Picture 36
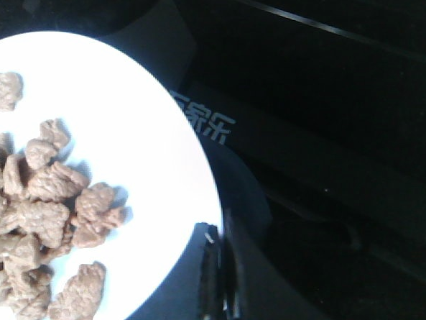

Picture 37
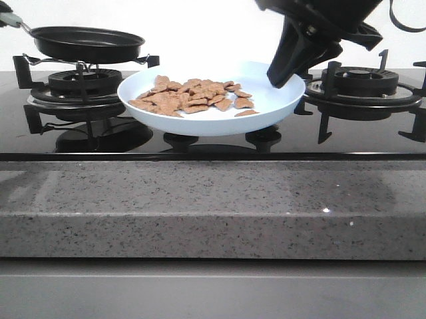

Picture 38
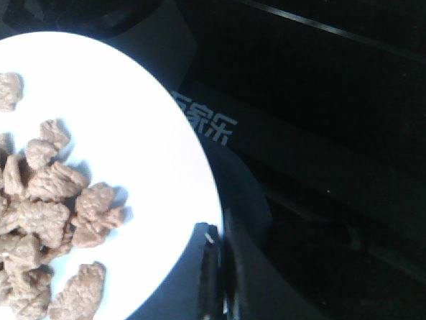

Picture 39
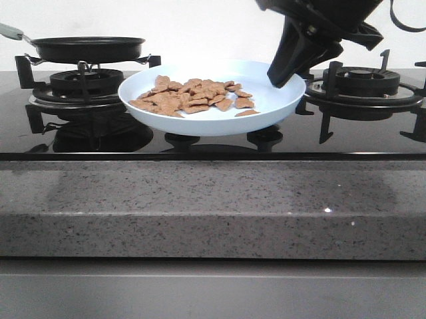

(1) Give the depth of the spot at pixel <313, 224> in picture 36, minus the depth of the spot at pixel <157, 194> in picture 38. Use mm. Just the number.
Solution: 33
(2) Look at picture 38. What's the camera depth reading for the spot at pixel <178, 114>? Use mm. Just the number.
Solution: 121
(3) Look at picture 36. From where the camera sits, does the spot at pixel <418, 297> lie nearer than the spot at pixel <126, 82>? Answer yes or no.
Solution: No.
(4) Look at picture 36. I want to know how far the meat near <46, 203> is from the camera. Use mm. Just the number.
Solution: 144
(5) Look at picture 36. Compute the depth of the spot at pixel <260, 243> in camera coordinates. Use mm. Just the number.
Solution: 171
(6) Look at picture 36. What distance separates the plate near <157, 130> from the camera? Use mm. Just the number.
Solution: 128
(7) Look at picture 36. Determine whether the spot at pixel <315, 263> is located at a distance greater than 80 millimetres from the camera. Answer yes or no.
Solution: Yes.
